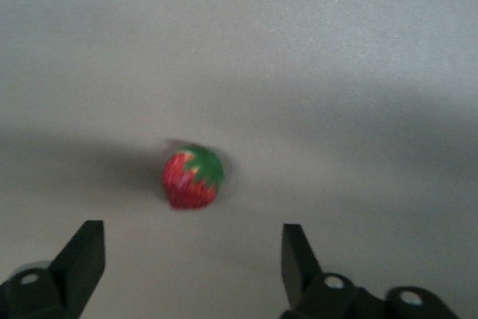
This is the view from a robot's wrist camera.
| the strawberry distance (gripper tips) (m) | 0.037 |
